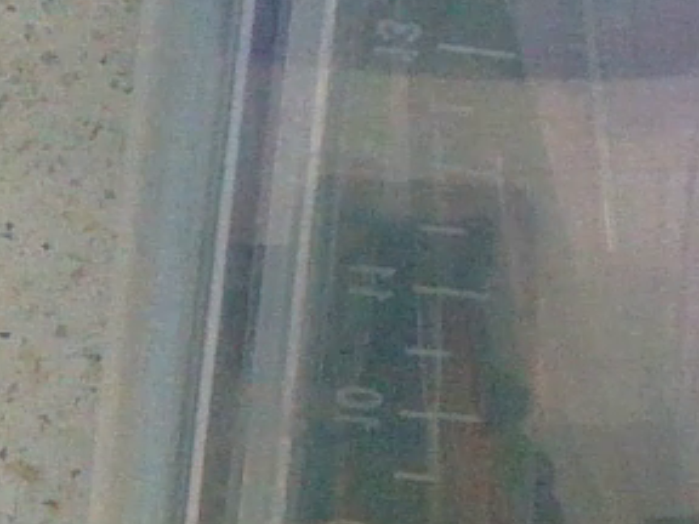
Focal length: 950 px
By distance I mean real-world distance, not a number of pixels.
Question: From the point at (x=83, y=406), how far is the point at (x=69, y=30)?
Answer: Roughly 0.077 meters

Question: distance from camera to the point at (x=112, y=306)?
Answer: Roughly 0.200 meters

Question: How far does the camera sit from the point at (x=86, y=522)?
Answer: Roughly 0.198 meters

Question: Measure the straight-line distance from the point at (x=88, y=265) to the point at (x=20, y=452).
Answer: Roughly 0.040 meters

